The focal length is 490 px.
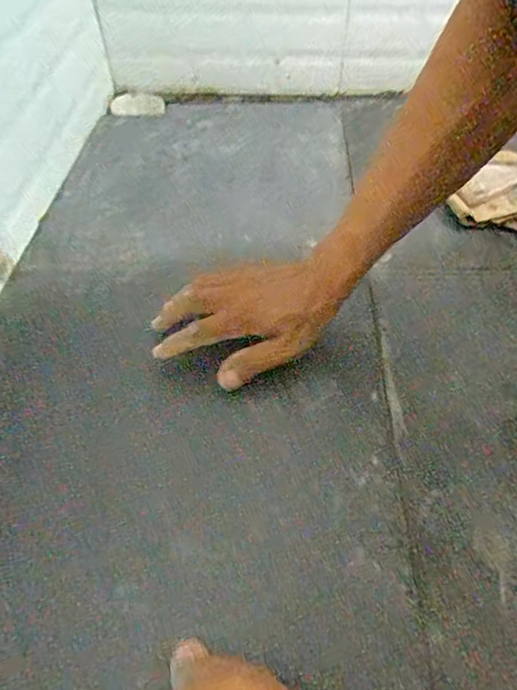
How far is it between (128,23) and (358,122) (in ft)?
1.249

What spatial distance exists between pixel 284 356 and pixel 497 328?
0.247m

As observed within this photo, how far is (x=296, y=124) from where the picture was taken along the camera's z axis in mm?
746

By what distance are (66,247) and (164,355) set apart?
0.230m

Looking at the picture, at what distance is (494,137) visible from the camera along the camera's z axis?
13.72 inches

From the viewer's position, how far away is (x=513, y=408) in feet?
1.406

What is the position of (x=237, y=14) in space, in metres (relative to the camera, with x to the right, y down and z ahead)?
(-0.034, -0.519, 0.765)

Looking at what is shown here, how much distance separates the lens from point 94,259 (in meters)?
0.555

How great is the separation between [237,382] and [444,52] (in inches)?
11.43

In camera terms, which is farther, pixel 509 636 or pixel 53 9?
pixel 53 9

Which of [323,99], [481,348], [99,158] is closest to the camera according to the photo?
[481,348]

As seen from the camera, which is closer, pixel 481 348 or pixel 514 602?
pixel 514 602

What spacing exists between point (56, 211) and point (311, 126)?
1.308 ft

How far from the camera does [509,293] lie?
526 millimetres

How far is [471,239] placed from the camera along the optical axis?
1.833 ft

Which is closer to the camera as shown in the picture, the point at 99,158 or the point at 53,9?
the point at 53,9

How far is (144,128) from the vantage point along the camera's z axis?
2.419 feet

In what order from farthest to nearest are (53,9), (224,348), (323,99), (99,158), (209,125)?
(323,99), (209,125), (99,158), (53,9), (224,348)

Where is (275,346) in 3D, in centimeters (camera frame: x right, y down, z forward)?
(1.5, 0.1, 41.5)

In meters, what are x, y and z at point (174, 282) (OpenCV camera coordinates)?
(-0.094, -0.071, 0.546)

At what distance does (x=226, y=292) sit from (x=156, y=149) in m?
0.386

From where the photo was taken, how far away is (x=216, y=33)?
2.600 ft

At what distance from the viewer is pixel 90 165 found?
670 millimetres
